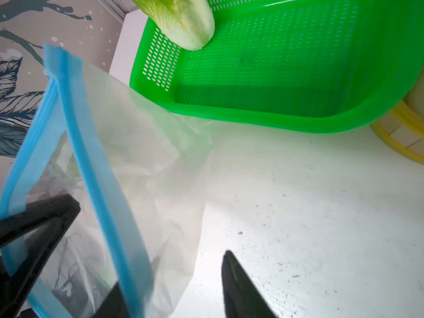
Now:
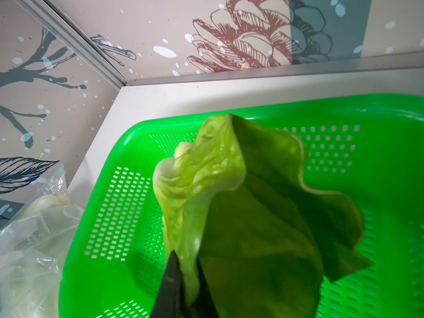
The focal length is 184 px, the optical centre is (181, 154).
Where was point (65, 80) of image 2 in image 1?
[71, 10]
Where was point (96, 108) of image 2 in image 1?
[104, 42]
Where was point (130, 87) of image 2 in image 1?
[133, 13]
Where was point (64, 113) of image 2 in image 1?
[76, 47]
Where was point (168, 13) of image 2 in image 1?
out of view
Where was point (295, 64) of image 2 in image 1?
out of view
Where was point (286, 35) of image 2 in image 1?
out of view
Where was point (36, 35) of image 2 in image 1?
out of view
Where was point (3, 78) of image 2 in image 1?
[16, 7]
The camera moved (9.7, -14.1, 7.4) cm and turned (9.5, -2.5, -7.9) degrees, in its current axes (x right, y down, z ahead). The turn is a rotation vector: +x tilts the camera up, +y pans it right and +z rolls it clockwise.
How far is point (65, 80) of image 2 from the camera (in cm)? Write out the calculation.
Match in image 1: (71, 10)
Lens distortion: small, but non-square pixels can throw off triangulation
Estimated depth ≈ 56.1 cm
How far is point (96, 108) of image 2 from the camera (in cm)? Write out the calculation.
Match in image 1: (104, 42)
Lens distortion: small, but non-square pixels can throw off triangulation
Estimated depth ≈ 64.5 cm
